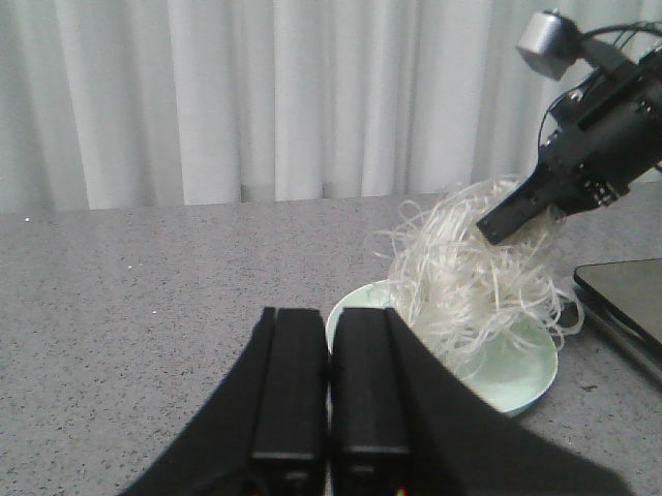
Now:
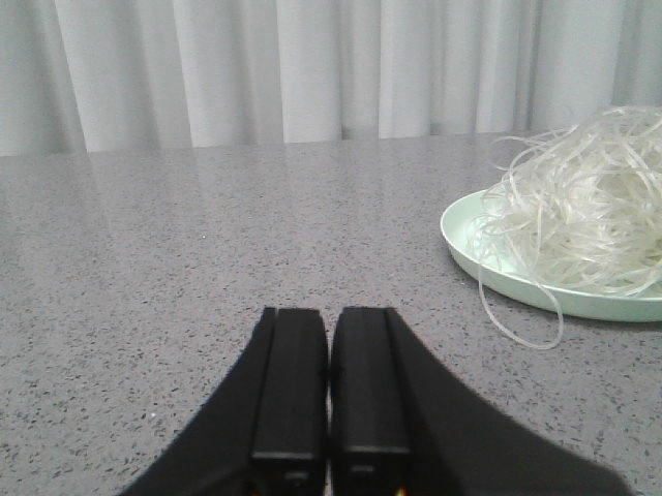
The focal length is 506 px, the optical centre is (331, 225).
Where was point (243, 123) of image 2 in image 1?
[142, 182]
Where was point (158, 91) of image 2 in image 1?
[51, 151]
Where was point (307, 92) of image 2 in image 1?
[207, 156]
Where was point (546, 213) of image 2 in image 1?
hidden
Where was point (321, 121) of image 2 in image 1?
[221, 182]
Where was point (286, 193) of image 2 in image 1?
[189, 275]
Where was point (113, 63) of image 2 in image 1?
[2, 126]
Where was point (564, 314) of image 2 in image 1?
hidden
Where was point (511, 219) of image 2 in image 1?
hidden
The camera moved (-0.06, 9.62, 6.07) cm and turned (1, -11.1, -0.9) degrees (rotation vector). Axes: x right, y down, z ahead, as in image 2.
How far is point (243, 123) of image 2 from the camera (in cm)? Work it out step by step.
In image 1: (142, 182)
Lens distortion: small
With the camera's turn undone = (142, 182) rotated by (-1, 11.1, 0.9) degrees = (248, 191)
Parallax in y = 191 - 123 = 68 px
Pixels from centre = 191 - 225 = -34 px
Depth = (focal length * move down - pixels from centre * move ahead) / parallax = (506 * 9.62 - (-34) * 6.07) / 68 = (4867.72 - (-206.38)) / 68 = 5074.1 / 68 = 74.6 cm
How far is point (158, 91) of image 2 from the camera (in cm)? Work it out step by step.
In image 1: (51, 151)
Lens distortion: small
With the camera's turn undone = (51, 151) rotated by (-1, 11.1, 0.9) degrees = (169, 162)
Parallax in y = 162 - 91 = 71 px
Pixels from centre = 162 - 225 = -63 px
Depth = (focal length * move down - pixels from centre * move ahead) / parallax = (506 * 9.62 - (-63) * 6.07) / 71 = (4867.72 - (-382.41)) / 71 = 5250.13 / 71 = 73.9 cm
